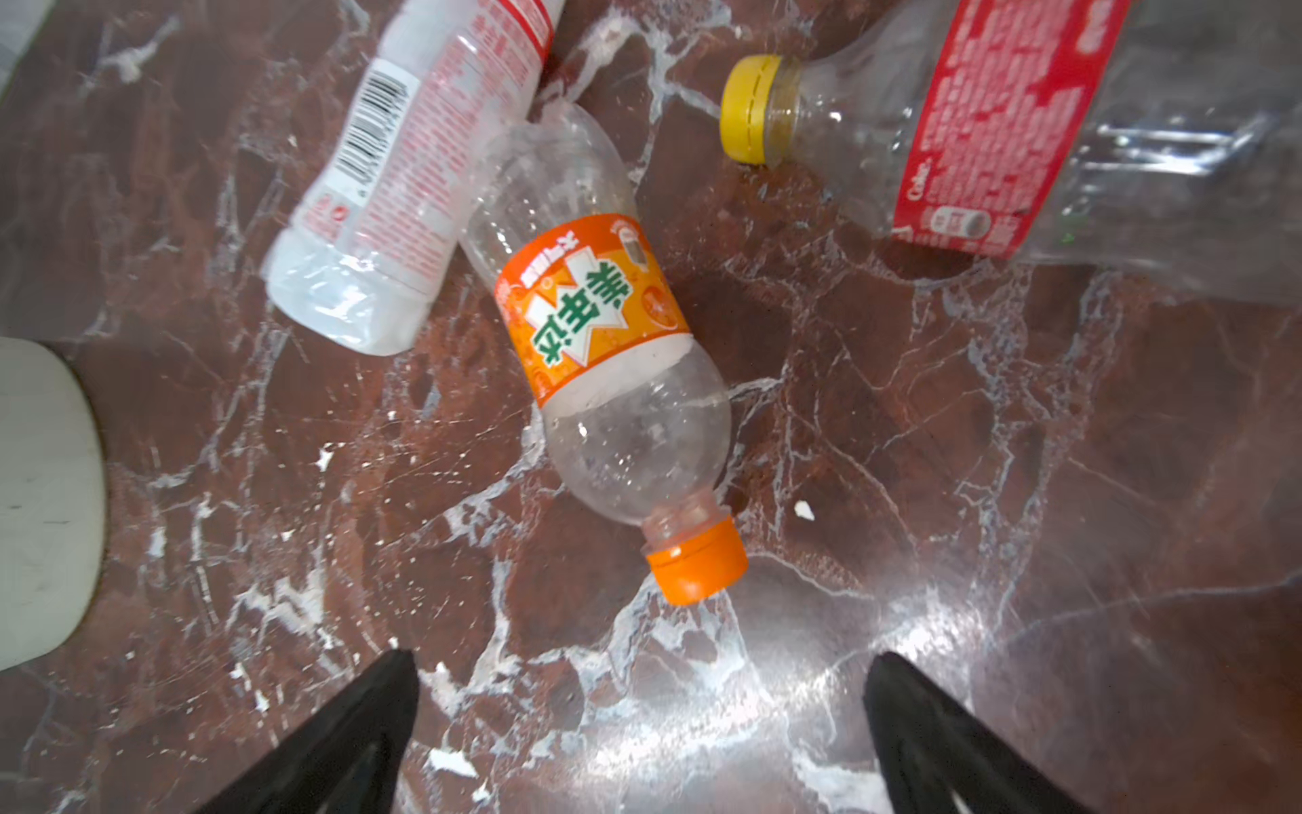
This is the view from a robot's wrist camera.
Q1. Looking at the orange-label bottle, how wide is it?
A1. 5.2 centimeters

